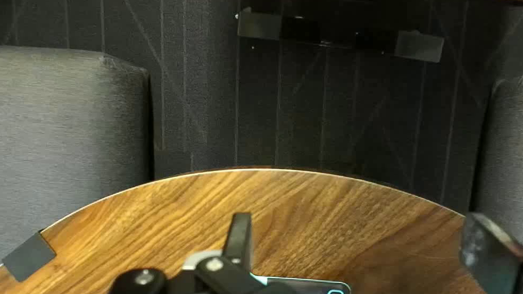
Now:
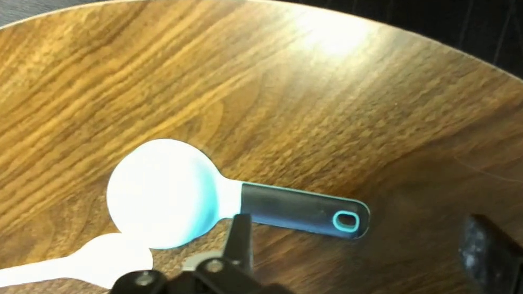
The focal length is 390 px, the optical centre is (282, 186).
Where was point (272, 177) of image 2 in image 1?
[285, 271]
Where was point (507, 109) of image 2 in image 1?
[422, 217]
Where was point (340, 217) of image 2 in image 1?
[331, 293]
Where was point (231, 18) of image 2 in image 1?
[250, 180]
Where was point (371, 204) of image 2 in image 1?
[350, 283]
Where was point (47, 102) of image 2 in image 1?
[135, 240]
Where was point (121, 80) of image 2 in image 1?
[183, 222]
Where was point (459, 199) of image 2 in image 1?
[405, 272]
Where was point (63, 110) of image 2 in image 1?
[146, 244]
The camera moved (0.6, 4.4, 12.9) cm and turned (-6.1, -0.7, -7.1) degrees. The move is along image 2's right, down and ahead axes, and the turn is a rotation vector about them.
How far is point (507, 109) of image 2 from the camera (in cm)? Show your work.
In image 1: (422, 217)
Lens distortion: small
Corrected for the turn = (422, 217) rotated by (6.1, 0.7, 7.1) degrees = (424, 193)
Disparity in y = 193 − 109 = 84 px
Pixels from centre = 193 − 186 = 7 px
Depth = (focal length × move down − pixels from centre × move ahead) / disparity = (390 × 4.4 − 7 × 12.9) / 84 = (1716 − 90.3) / 84 = 1625.7 / 84 = 19.4 cm
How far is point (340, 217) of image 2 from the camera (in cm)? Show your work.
In image 1: (331, 293)
Lens distortion: small
Corrected for the turn = (331, 293) rotated by (6.1, 0.7, 7.1) degrees = (324, 255)
Disparity in y = 255 − 217 = 38 px
Pixels from centre = 255 − 186 = 69 px
Depth = (focal length × move down − pixels from centre × move ahead) / disparity = (390 × 4.4 − 69 × 12.9) / 38 = (1716 − 890.1) / 38 = 825.9 / 38 = 21.7 cm
